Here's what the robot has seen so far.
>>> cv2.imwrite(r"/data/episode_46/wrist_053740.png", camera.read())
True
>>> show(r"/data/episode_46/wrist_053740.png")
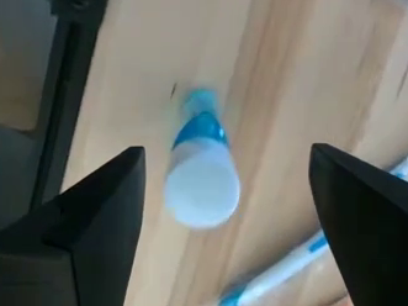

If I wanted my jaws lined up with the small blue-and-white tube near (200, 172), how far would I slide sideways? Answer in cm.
1.0 cm left
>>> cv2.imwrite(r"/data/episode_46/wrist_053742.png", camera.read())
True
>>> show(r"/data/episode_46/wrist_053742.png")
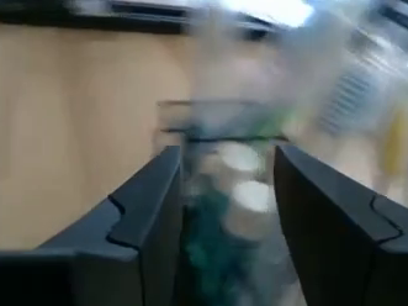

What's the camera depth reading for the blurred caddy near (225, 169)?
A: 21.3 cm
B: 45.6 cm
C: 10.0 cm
A
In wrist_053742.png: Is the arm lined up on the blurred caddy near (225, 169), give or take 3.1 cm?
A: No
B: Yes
A
